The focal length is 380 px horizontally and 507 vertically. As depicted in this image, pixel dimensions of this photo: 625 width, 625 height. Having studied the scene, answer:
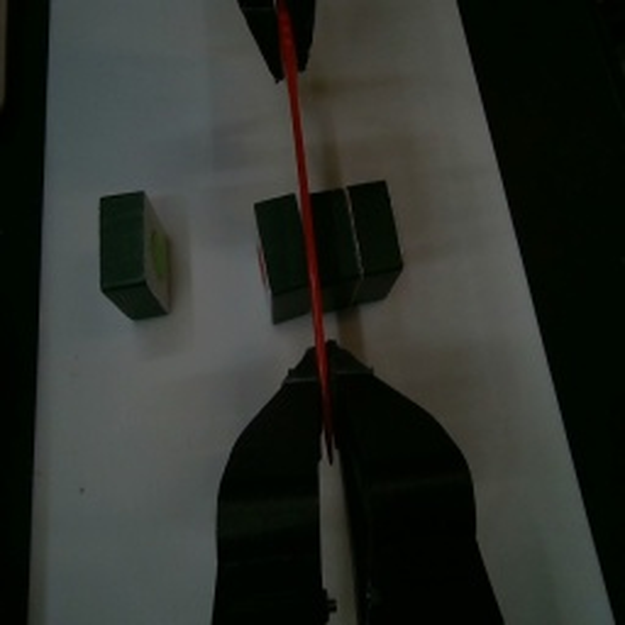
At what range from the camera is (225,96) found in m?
0.210

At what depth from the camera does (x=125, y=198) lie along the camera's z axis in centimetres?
15.6

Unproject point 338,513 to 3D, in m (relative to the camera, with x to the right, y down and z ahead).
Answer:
(0.011, 0.066, 0.166)

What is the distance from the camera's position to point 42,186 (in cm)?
19.5

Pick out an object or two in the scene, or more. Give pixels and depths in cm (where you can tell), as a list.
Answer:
- red knife (301, 150)
- larger joined block (367, 247): 15.3 cm

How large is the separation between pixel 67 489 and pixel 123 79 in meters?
0.164

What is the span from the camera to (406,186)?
201mm

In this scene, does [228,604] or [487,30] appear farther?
[487,30]

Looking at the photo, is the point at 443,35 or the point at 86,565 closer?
the point at 86,565

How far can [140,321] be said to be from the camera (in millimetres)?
182

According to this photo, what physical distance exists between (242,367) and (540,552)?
0.148 metres

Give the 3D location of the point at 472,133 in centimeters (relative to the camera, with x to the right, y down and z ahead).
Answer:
(8.9, -7.6, 20.9)

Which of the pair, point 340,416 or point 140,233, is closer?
point 340,416

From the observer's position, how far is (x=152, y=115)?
0.206 meters

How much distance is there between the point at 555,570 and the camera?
16.4 cm

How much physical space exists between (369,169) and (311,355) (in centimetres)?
10.6

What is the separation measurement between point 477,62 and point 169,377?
0.215 m

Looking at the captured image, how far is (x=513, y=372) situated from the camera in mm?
182
